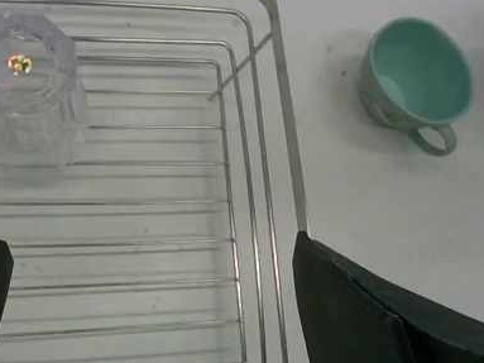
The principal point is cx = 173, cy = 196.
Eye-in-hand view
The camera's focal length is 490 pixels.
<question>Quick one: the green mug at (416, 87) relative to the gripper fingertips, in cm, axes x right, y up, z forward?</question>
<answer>(22.3, 12.0, 28.5)</answer>
